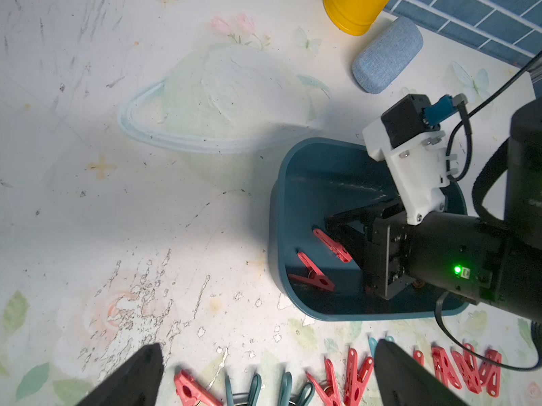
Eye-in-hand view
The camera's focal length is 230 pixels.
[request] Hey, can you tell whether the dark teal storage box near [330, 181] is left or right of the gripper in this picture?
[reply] right
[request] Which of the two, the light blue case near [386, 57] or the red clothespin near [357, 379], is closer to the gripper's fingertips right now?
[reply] the red clothespin
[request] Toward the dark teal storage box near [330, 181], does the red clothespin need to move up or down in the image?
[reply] up
